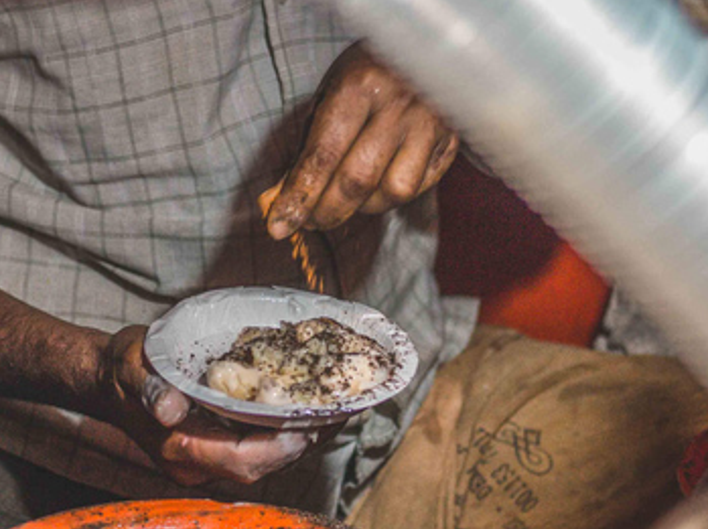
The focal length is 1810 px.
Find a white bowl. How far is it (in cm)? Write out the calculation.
Location: (266, 311)
Edge pixels: (147, 341), (414, 361)
Span in pixels = √((414 − 147)² + (361 − 341)²) = 268 px
True span ≈ 15.1 cm
Depth = focal length × true span ÷ span in pixels = 1810 × 15.1 ÷ 268 = 102.0 cm
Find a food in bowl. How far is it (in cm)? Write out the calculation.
Location: (301, 365)
Edge pixels: (205, 371), (392, 359)
Span in pixels = √((392 − 205)² + (371 − 359)²) = 187 px
True span ≈ 10.1 cm
Depth = focal length × true span ÷ span in pixels = 1810 × 10.1 ÷ 187 = 97.8 cm
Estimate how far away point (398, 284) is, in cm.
120.8
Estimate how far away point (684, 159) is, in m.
0.535
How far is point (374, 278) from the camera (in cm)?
119.2
